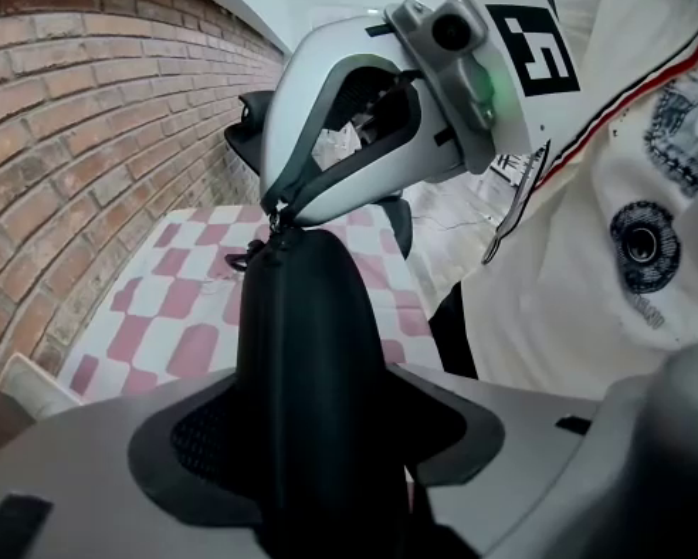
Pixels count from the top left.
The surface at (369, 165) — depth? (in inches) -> 3.3 in
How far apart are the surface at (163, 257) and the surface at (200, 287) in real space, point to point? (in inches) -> 5.7 in
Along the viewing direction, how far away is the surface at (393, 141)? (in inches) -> 3.4 in
